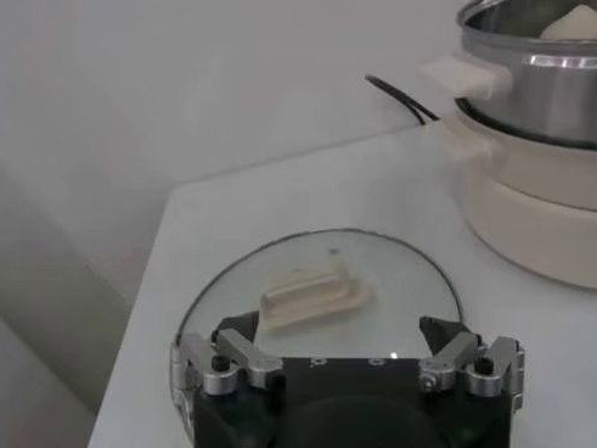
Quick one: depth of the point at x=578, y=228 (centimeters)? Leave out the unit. 31.1
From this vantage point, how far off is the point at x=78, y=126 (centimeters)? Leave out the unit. 59.4
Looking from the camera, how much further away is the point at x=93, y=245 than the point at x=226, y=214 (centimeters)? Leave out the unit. 13.3
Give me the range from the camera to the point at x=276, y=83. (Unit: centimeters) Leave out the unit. 60.2
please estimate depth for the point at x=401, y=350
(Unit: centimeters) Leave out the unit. 32.9
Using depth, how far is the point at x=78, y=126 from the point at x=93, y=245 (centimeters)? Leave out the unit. 20.7
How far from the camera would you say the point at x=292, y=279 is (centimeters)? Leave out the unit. 35.1
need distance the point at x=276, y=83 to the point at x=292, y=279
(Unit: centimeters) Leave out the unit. 36.0
